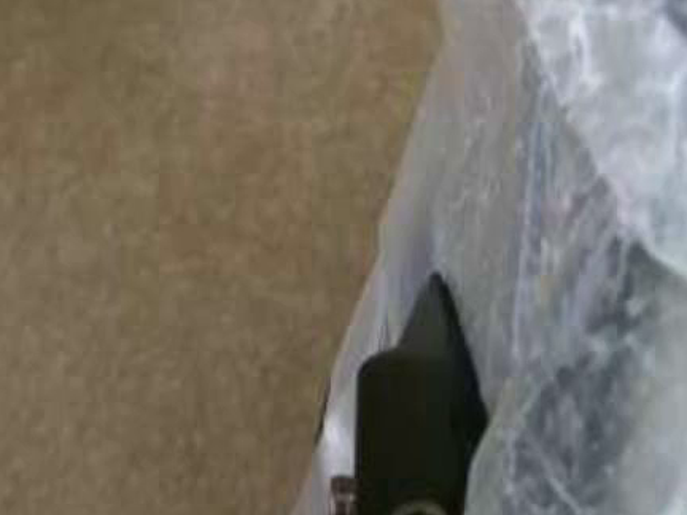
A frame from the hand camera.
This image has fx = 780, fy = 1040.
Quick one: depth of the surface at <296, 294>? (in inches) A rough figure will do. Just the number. 16
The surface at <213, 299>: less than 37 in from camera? yep
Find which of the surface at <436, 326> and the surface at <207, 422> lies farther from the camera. surface at <207, 422>
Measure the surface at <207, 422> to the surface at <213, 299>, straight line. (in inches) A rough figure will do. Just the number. 2
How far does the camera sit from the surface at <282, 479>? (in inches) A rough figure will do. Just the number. 15
